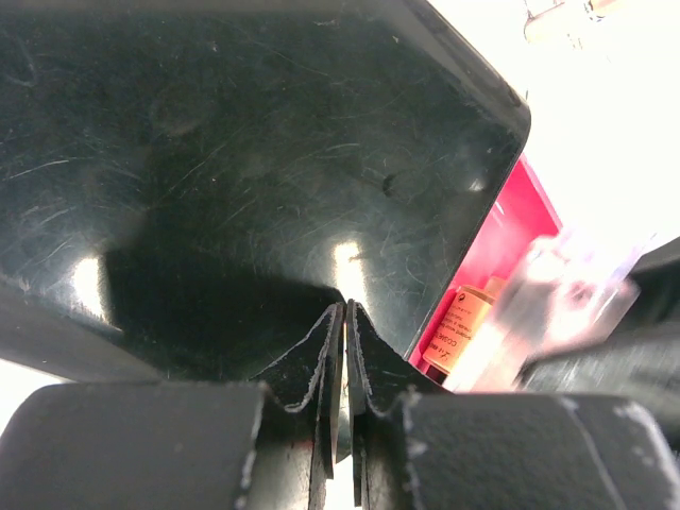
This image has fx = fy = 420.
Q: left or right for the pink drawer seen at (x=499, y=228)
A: Right
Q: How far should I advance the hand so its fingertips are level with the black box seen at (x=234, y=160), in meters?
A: 0.033 meters
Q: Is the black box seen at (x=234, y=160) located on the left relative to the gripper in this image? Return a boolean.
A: True
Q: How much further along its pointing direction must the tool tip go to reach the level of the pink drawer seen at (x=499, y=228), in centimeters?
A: 10.5 centimeters
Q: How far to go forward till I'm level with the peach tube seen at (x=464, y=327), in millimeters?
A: 43 millimeters
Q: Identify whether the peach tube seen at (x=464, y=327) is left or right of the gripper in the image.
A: Right
